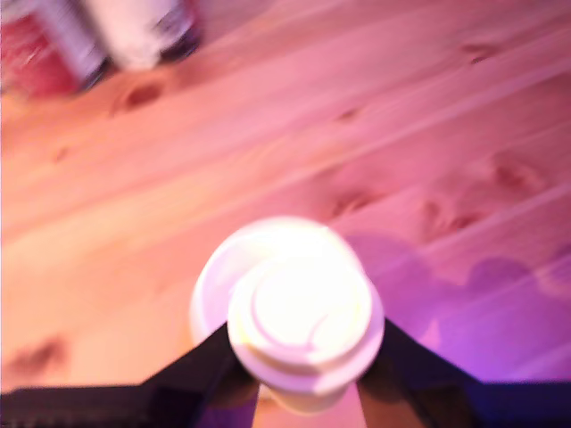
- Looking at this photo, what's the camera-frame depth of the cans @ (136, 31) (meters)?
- ~0.364 m
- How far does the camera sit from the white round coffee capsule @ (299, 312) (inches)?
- ~3.3 in
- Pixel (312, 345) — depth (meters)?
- ~0.079 m
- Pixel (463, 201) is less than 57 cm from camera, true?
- yes
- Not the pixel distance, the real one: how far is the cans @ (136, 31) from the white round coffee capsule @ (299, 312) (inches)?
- ~14.3 in
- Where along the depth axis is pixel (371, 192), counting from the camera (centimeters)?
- ~30.9 cm
